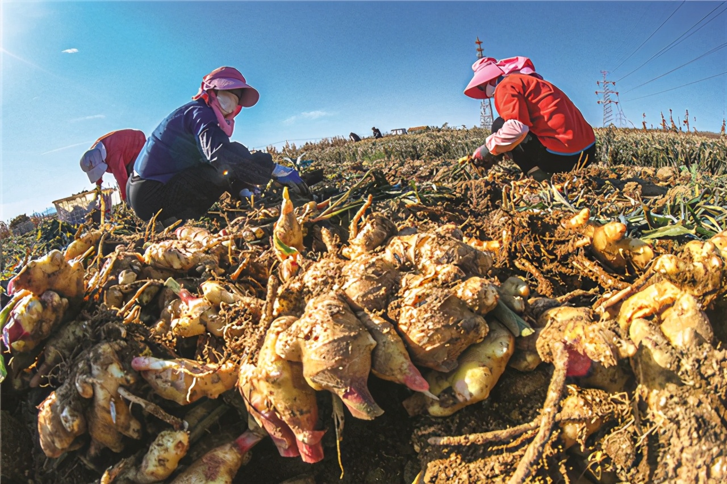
The z-distance from the camera to the red sleeve at (118,172) is 12 feet.
The z-distance from the camera to the crouching worker at (202,155) is 10 feet.
The z-distance from the camera to the purple jacket sleeve at (227,150) is 9 feet.
The z-distance from the camera to the pink sun hat at (228,83) is 10 feet.
